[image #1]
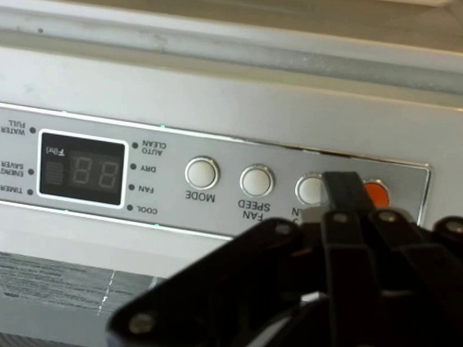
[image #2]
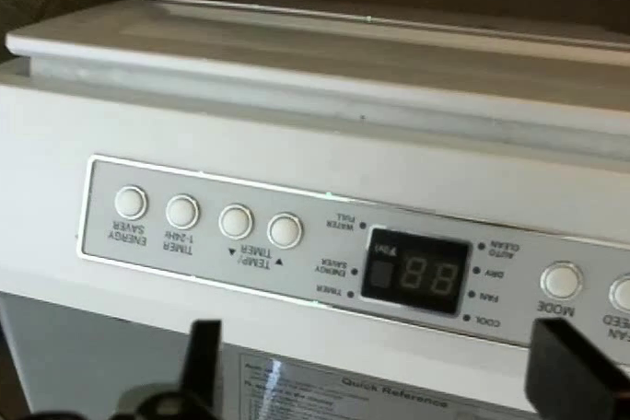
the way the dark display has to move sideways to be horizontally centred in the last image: left.
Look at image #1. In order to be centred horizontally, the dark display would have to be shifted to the right.
